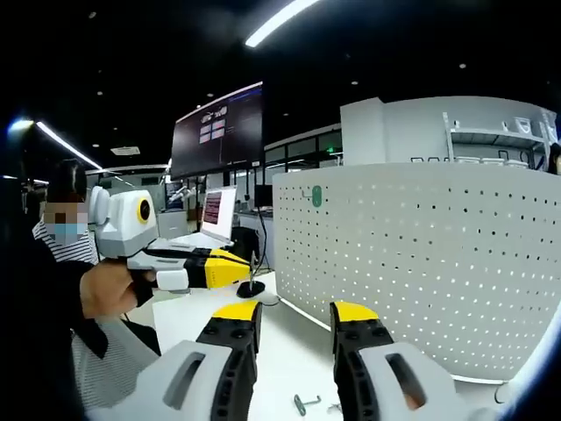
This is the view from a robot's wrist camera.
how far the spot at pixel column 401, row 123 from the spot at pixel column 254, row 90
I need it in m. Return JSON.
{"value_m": 2.624}
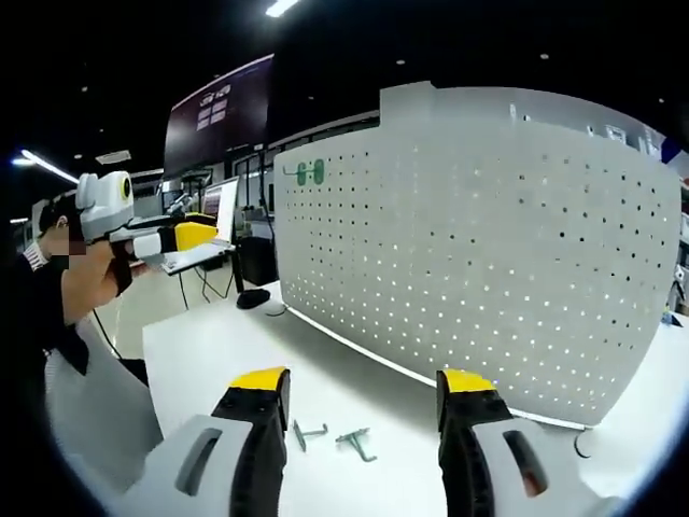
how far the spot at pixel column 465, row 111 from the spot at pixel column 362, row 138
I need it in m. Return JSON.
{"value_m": 2.823}
